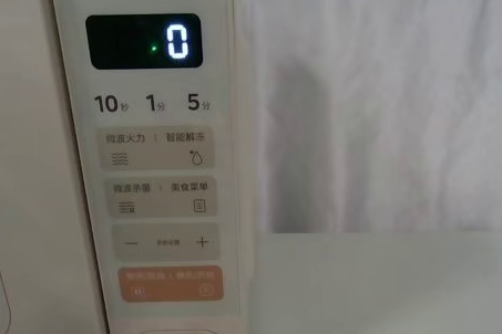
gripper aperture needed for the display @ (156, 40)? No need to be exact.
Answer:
1 in
